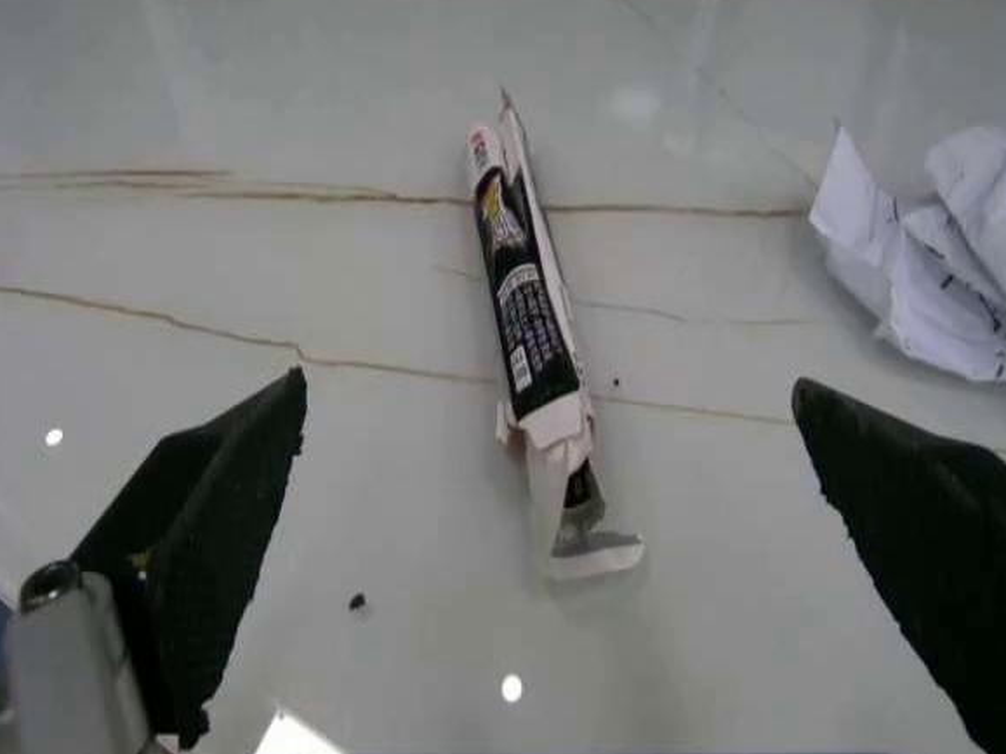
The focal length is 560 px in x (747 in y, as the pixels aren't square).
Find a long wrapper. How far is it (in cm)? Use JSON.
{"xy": [546, 410], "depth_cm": 17.9}
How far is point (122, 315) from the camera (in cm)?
26.6
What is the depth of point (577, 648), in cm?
16.5
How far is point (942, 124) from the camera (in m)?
0.307
